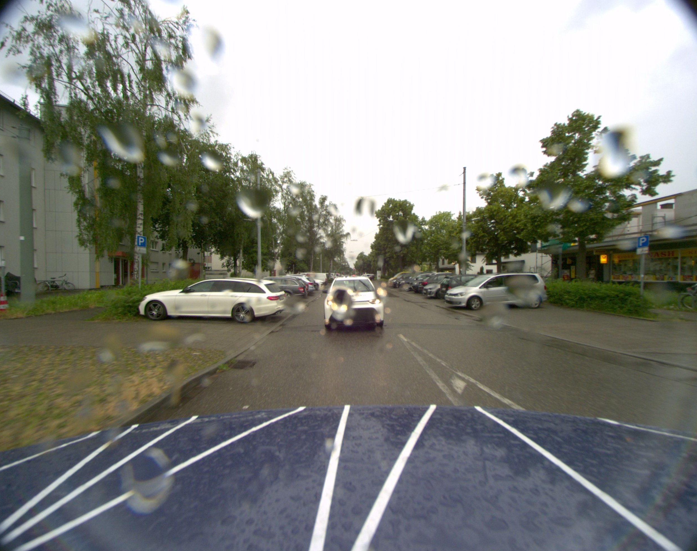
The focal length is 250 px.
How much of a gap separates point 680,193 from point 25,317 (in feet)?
106

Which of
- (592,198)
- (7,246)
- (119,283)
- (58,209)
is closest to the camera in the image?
(592,198)

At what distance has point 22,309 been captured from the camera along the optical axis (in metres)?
8.39

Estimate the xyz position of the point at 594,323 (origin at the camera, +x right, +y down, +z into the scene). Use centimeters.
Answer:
(823, 161, 852)

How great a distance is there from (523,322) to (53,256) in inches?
1105

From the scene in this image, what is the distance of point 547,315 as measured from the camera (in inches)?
407

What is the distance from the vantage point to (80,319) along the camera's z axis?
882 cm

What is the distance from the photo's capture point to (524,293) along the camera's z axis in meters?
11.3

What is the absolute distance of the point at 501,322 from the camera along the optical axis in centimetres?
913

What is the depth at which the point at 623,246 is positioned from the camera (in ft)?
59.6

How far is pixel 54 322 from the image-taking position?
8.10 meters

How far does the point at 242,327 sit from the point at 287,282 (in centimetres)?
652

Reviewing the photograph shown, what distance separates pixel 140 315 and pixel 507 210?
27520 millimetres

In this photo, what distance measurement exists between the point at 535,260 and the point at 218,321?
1497 inches

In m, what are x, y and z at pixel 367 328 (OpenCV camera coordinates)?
(0.57, 1.60, 7.63)

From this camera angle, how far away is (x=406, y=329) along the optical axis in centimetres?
757

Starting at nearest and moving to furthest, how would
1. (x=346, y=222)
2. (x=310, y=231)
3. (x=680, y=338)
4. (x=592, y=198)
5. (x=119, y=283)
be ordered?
(x=680, y=338), (x=592, y=198), (x=119, y=283), (x=310, y=231), (x=346, y=222)

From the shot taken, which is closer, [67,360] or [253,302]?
[67,360]

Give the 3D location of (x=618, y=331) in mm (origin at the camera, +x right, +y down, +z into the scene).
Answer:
(7652, 1585, 7220)

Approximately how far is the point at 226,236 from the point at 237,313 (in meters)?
21.7

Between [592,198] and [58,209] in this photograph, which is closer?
[592,198]

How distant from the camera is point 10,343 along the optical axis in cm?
591

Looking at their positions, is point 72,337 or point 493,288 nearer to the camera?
point 72,337
